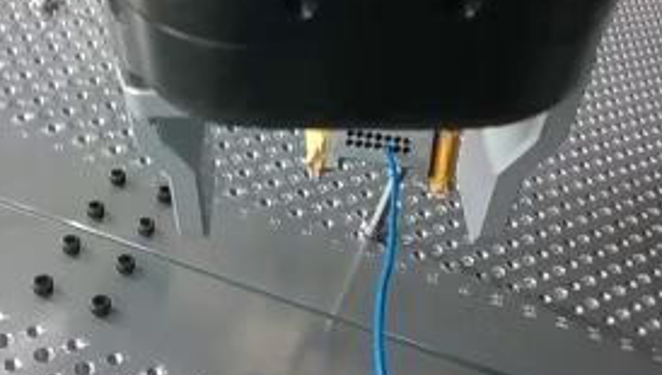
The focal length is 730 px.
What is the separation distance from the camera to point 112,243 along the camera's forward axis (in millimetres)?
396

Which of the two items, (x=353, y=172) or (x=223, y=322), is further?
(x=353, y=172)

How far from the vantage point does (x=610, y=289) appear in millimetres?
488

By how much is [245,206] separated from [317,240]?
49 millimetres

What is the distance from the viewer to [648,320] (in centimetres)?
47.7

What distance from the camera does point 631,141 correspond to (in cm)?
63.7

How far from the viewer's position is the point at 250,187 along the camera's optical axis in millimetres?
461

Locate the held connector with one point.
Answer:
(373,143)

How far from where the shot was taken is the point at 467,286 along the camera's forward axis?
45.2 centimetres

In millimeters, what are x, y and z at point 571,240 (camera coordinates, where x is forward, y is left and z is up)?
(514, -163, -36)

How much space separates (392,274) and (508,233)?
10.2 centimetres

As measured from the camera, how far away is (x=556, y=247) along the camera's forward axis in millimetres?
506

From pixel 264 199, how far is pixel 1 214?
15.3 cm

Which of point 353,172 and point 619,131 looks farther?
point 619,131

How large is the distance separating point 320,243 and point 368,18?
367 millimetres

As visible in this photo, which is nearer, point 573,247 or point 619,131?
point 573,247

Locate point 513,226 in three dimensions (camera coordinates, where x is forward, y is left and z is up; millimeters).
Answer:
(511, -124, -26)

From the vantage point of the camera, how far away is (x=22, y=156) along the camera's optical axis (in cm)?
42.3
